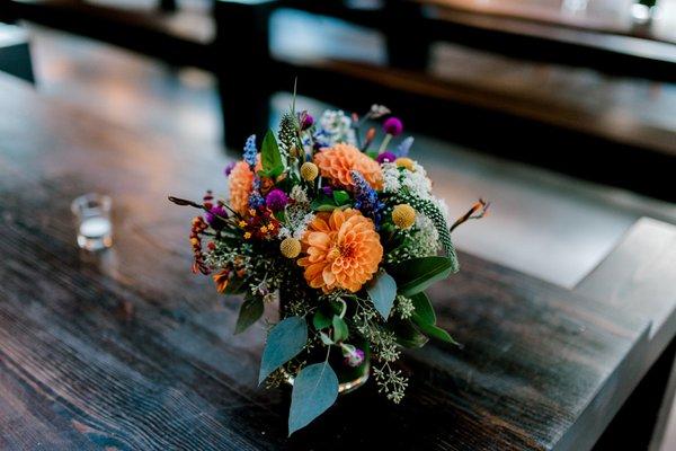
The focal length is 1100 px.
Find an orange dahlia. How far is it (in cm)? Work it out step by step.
Position in the image: (340, 250)
Edge pixels: (318, 288), (362, 215)
Size in the image = √((362 − 318)² + (288 − 215)²) = 85 px
Physical size ≈ 8.1 cm
Depth = focal length × physical size / size in the image = 1100 × 8.1 / 85 = 104.8 cm
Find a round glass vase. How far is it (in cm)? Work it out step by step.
Position in the image: (345, 369)
Edge pixels: (286, 377), (370, 368)
Size in the image = √((370 − 286)² + (377 − 368)²) = 84 px
Physical size ≈ 9.1 cm
Depth = focal length × physical size / size in the image = 1100 × 9.1 / 84 = 119.2 cm
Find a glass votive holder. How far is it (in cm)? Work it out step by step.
Position in the image: (94, 221)
Edge pixels: (89, 193), (97, 249)
Size in the image = √((97 − 89)² + (249 − 193)²) = 57 px
Physical size ≈ 7.7 cm
Depth = focal length × physical size / size in the image = 1100 × 7.7 / 57 = 148.6 cm
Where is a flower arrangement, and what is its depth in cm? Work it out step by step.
Position in the image: (330, 254)
Edge pixels: (305, 112), (346, 389)
Size in the image = √((346 − 305)² + (389 − 112)²) = 280 px
Physical size ≈ 28.1 cm
Depth = focal length × physical size / size in the image = 1100 × 28.1 / 280 = 110.4 cm
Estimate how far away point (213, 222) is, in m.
1.141
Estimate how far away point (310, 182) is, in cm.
110.8
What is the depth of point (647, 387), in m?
1.574
